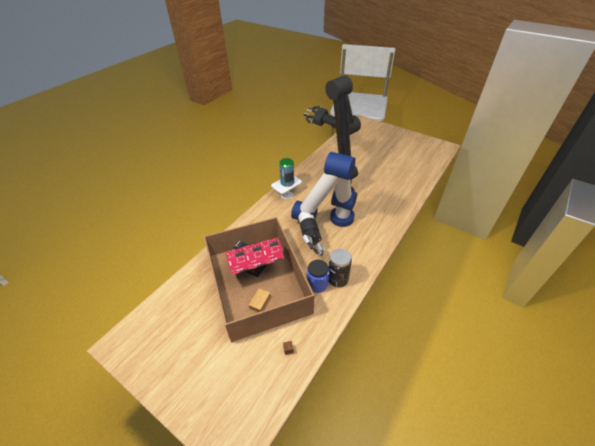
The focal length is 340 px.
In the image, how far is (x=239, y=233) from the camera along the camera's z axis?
4.491 feet

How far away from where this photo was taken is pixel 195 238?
7.993 ft

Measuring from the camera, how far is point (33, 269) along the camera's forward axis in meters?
2.264

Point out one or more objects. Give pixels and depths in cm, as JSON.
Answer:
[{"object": "can", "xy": [286, 172], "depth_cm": 152.3}, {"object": "jar", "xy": [317, 275], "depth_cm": 119.6}, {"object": "block", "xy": [259, 300], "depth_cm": 122.0}]

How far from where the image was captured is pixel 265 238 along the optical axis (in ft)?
4.740

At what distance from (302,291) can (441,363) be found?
3.371 feet

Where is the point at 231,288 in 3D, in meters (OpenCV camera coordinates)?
(-0.249, 0.249, 1.288)

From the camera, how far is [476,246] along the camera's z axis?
2.353m

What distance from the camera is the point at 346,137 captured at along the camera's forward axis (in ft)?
4.723

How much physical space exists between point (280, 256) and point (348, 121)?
0.635m

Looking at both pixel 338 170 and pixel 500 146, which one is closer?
pixel 338 170

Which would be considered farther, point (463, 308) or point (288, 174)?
point (463, 308)

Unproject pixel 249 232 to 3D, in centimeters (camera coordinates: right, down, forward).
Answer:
(-19.6, 3.8, 138.7)

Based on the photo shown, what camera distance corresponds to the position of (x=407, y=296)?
81.95 inches

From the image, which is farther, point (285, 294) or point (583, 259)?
point (583, 259)

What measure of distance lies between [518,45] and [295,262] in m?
1.513

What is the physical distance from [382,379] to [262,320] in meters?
0.963

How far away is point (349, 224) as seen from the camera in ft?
4.950
